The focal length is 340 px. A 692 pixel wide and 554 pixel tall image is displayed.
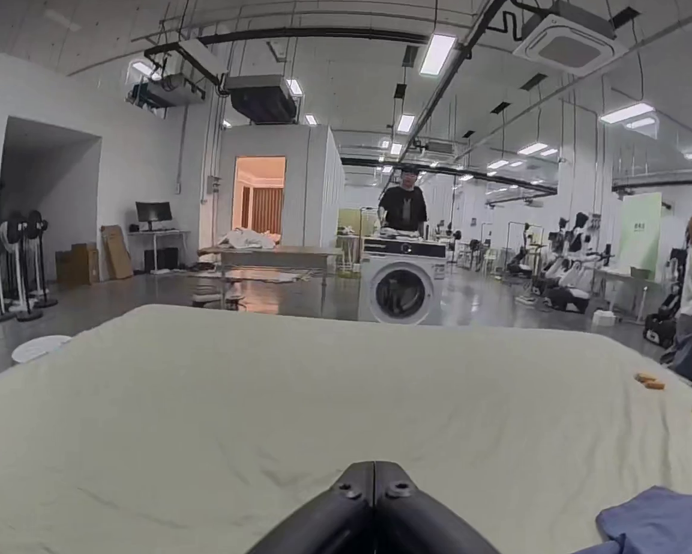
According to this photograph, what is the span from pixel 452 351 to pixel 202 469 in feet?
2.564

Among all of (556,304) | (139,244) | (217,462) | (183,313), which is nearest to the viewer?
(217,462)

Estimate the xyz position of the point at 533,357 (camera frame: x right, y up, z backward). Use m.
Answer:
(0.590, -0.242, -0.939)

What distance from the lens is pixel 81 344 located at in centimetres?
78.7

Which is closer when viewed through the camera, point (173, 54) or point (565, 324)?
point (565, 324)

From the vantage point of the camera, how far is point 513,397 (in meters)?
0.677

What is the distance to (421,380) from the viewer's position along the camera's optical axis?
76.2 cm

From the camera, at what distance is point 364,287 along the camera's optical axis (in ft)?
7.815

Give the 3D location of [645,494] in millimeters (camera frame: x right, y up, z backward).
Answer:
(463, -324, -308)

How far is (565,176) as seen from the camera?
254.30 inches

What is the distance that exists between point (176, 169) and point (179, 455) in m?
7.252

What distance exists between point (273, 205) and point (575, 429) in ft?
24.725

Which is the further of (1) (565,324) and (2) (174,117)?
(2) (174,117)

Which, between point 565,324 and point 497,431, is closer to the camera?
point 497,431

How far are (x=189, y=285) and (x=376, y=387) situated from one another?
15.766ft

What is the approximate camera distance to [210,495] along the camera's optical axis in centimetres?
35.9

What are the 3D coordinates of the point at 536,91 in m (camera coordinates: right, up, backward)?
(4.923, 5.157, -7.359)

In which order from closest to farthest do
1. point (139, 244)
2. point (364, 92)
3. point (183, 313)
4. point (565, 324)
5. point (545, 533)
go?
1. point (545, 533)
2. point (183, 313)
3. point (565, 324)
4. point (139, 244)
5. point (364, 92)

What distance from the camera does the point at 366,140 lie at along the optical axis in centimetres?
923.2

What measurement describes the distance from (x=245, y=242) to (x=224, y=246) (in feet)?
0.502

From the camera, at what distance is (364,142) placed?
30.336ft

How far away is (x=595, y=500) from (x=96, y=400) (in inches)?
35.44

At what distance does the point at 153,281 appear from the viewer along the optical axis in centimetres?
497.4
